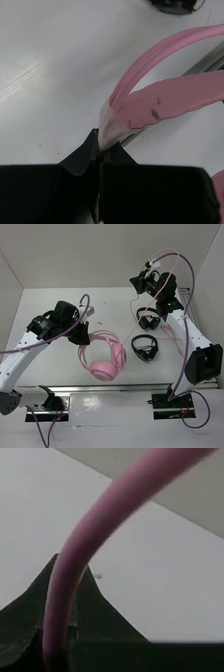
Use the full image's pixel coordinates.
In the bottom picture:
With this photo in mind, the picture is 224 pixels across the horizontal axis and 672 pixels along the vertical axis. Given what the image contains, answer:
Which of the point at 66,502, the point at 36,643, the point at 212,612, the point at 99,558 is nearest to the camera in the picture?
the point at 36,643

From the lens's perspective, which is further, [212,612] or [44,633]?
[212,612]

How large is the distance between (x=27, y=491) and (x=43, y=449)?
0.297 feet

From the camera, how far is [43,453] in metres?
0.682

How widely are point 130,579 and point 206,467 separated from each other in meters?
0.165

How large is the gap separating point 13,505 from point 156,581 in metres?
0.231

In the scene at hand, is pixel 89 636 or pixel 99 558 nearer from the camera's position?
pixel 89 636

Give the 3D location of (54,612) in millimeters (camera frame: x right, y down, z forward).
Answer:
(-12, 10, 91)

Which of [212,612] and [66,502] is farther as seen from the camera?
[66,502]

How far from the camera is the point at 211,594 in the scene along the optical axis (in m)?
0.547

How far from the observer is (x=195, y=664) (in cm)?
3.4

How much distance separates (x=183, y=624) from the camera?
0.525 m

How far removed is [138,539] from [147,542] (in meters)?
0.013

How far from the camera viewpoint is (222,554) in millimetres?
579

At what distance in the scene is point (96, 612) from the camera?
96 mm

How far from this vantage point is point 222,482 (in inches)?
20.25

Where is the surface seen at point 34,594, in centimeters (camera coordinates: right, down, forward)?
(-1.9, 0.8, 11.0)

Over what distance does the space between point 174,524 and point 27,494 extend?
215mm

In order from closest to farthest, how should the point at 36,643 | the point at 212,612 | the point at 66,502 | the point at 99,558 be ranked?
the point at 36,643
the point at 212,612
the point at 99,558
the point at 66,502

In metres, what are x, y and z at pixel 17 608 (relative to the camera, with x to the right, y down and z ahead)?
(-0.021, 0.011, 0.097)

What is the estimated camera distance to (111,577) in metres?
0.559

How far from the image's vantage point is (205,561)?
0.573 m

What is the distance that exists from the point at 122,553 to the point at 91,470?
0.158 metres
